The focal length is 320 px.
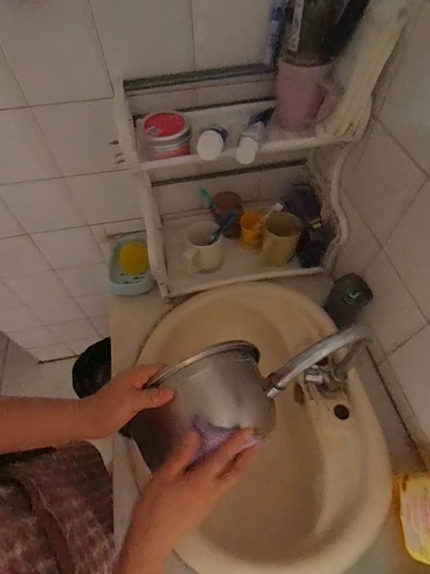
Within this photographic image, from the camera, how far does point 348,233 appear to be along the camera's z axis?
2.183 ft

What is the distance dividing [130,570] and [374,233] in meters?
0.639

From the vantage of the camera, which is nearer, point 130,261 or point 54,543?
point 54,543

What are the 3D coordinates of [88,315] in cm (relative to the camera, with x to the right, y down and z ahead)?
(-44.8, 10.2, 112.5)

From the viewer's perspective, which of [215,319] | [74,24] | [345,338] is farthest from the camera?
[215,319]

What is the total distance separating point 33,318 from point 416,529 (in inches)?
43.82

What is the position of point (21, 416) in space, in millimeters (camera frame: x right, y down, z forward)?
(-209, 141, 346)

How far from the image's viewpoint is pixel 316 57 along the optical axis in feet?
1.596

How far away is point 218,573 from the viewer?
1.552 ft

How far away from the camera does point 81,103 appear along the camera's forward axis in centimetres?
57.0

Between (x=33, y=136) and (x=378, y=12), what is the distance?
0.598 m

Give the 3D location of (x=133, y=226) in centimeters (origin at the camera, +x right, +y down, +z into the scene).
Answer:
(-21.4, -15.7, 83.2)

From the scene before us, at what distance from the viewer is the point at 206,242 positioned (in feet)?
2.325

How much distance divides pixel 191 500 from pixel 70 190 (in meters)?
0.656

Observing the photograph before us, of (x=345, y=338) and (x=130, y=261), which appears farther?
(x=130, y=261)

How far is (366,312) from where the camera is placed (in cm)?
61.0

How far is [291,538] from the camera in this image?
483 mm

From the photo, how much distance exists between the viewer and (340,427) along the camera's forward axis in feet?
1.839

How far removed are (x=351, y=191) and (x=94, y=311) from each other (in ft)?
2.879

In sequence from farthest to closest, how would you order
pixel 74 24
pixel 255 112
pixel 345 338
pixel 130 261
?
pixel 130 261, pixel 255 112, pixel 74 24, pixel 345 338

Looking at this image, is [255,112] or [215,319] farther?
[215,319]

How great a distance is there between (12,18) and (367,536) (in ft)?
3.027

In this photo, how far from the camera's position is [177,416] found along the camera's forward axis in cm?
41.7
